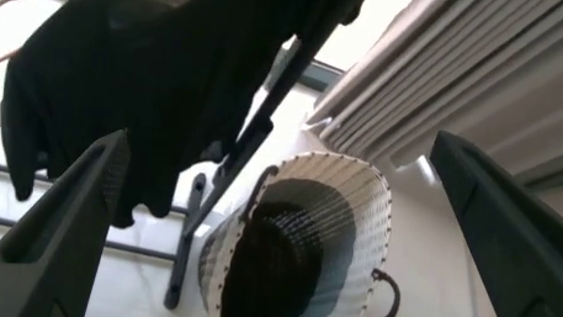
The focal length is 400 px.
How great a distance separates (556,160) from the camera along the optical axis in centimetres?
138.2

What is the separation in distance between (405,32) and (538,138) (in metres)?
0.61

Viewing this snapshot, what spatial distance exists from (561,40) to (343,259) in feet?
2.47

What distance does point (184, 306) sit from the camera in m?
1.12

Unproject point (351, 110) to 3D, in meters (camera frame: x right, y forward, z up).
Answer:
(0.225, 1.323, 0.156)

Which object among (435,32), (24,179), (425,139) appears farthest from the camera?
(425,139)

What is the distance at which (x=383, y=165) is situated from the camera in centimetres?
155.2

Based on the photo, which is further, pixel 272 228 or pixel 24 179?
pixel 272 228

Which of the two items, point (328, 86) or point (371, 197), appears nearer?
point (371, 197)

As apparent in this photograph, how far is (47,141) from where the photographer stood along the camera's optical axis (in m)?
0.51

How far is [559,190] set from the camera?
136.4 cm

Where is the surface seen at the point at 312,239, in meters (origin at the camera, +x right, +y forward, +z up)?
(0.090, 1.212, -0.242)

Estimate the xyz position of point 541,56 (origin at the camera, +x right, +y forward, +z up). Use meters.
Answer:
(0.652, 1.055, 0.258)

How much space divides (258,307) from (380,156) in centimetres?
70.2

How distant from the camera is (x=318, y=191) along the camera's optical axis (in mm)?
1117

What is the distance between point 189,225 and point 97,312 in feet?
1.08

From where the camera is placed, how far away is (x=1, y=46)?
114.9 cm

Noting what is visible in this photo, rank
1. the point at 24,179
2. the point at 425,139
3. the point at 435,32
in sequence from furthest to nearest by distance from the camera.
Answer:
the point at 425,139
the point at 435,32
the point at 24,179

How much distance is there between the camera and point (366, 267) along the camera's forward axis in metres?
0.95

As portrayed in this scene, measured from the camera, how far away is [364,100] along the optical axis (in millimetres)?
1277

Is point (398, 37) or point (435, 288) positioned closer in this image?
point (398, 37)

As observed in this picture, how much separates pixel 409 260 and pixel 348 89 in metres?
0.65

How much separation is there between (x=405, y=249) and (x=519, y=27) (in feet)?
2.64
